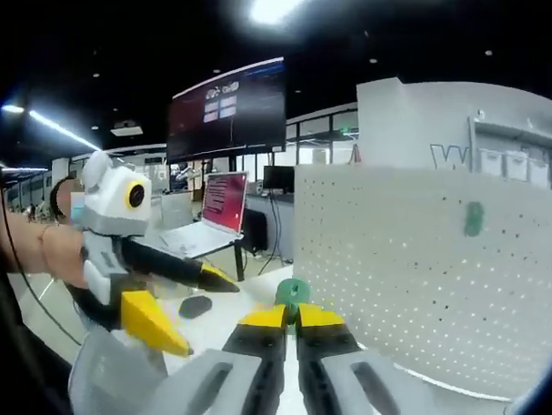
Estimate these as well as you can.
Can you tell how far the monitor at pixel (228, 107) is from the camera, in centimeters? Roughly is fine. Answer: approx. 63 centimeters
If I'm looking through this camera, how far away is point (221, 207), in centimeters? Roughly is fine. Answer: approx. 82 centimeters
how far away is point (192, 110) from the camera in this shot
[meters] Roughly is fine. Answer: approx. 0.70 meters
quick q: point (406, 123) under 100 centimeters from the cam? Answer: no
